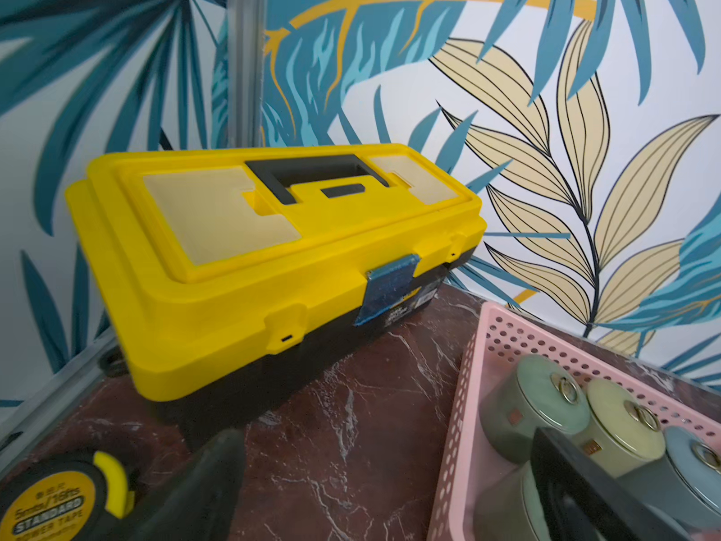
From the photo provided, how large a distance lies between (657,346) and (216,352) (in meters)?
0.731

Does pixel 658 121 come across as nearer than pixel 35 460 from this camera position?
No

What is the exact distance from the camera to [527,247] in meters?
0.480

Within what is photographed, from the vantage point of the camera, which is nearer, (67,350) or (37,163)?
(37,163)

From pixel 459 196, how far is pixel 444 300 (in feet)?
0.637

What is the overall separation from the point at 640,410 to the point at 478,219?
251 mm

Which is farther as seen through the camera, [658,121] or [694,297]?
[694,297]

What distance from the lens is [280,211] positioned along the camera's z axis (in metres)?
0.230

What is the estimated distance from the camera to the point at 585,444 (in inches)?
11.75

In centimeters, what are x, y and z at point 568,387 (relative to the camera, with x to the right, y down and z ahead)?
(21.3, 11.1, 29.1)

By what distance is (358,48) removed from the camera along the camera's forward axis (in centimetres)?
39.3

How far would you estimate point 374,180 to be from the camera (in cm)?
31.0

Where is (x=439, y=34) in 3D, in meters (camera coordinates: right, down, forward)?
(0.099, -0.271, 0.364)

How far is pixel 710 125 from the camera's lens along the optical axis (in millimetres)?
339

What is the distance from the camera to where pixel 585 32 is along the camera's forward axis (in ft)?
1.075

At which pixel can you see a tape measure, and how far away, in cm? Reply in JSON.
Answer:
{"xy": [49, 501], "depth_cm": 20.6}

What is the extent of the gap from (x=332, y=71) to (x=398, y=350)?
0.362m

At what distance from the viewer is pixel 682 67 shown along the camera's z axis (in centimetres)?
32.0
